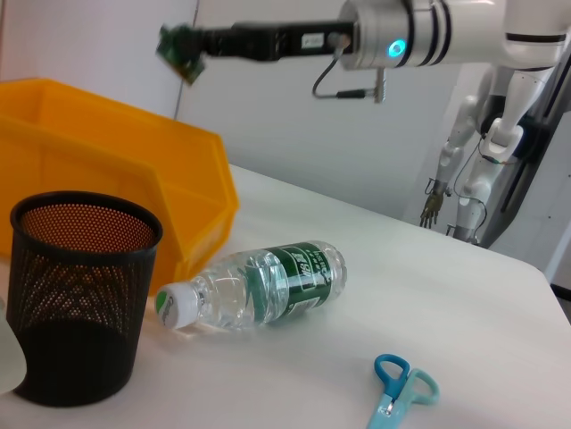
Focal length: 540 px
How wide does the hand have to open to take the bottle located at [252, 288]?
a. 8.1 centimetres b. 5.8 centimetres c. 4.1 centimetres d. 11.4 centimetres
b.
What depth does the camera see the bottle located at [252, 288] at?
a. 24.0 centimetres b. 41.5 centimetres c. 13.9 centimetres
b.
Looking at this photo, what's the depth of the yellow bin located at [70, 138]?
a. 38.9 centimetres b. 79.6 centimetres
a.
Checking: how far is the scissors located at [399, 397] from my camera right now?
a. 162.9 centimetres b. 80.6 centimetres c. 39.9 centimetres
c.
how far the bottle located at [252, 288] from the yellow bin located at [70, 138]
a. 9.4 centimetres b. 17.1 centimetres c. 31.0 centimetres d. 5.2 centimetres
b.
